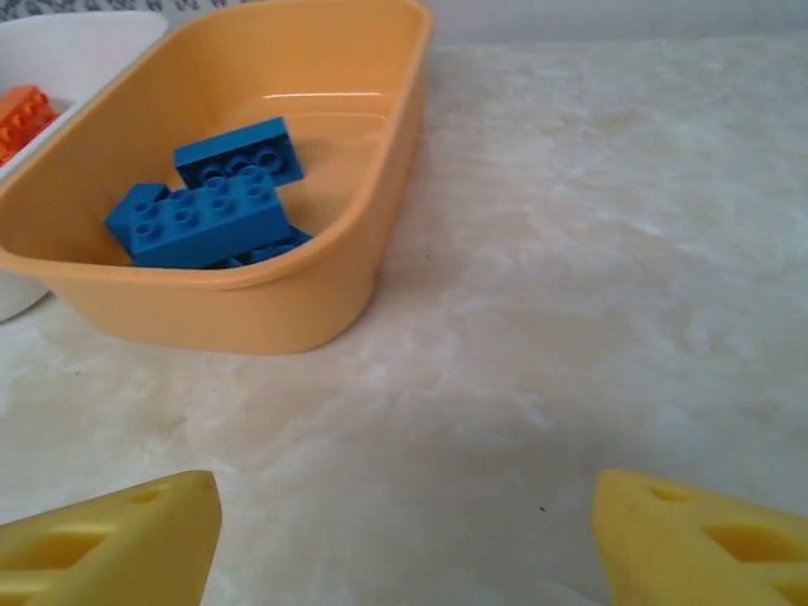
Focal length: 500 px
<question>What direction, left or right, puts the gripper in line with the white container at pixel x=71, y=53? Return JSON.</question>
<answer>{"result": "left"}</answer>
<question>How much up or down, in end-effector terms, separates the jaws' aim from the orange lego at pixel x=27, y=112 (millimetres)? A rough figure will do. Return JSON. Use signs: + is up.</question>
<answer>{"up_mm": 48}</answer>
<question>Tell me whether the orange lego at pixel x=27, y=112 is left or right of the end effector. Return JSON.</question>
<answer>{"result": "left"}</answer>
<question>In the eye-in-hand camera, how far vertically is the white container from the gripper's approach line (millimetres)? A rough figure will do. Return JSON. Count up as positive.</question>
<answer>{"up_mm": 84}</answer>
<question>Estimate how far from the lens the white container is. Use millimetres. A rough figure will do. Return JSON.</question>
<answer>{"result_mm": 362}</answer>
